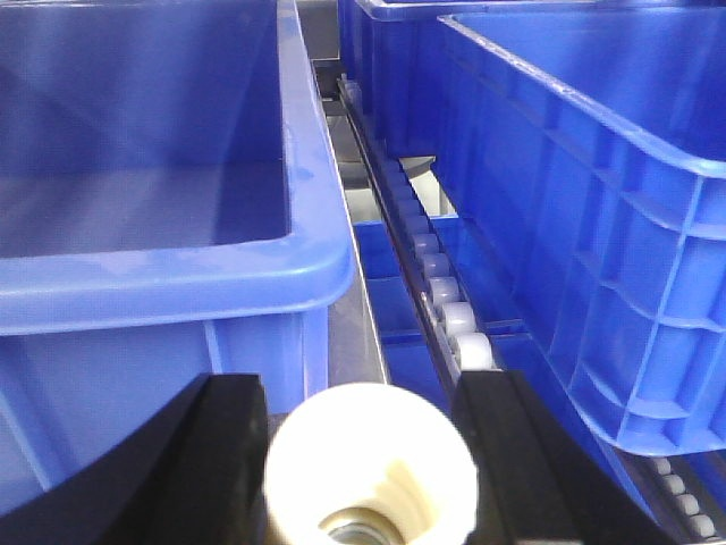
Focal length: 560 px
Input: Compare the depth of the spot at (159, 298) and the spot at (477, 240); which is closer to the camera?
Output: the spot at (159, 298)
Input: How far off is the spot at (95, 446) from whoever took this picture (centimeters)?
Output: 21.1 cm
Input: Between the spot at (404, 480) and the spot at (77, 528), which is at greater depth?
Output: the spot at (404, 480)
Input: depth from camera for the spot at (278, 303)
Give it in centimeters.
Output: 16.7 cm
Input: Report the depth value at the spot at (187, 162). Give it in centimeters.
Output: 59.9 cm
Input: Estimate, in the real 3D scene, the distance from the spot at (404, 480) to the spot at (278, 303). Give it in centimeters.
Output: 8.5 cm
